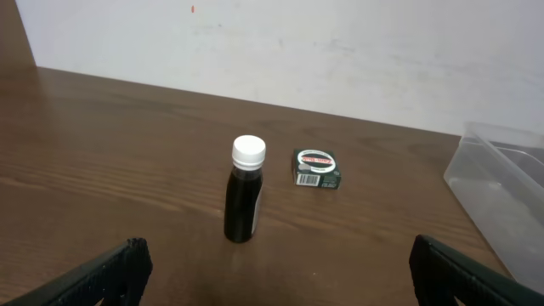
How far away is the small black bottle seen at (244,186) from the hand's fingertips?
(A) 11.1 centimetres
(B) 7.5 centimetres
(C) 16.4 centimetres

C

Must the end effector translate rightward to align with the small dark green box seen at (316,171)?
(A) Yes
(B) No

A

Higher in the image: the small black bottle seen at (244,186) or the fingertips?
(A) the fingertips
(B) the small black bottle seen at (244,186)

B

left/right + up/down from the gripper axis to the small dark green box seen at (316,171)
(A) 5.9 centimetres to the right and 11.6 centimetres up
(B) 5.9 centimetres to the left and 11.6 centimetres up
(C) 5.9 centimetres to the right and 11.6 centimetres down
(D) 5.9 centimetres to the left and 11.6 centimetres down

C

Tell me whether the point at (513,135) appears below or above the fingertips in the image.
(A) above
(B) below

A

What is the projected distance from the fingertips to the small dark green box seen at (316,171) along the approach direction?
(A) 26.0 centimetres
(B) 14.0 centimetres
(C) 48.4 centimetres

A

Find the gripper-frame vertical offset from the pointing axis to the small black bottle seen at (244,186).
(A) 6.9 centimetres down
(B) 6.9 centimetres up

A

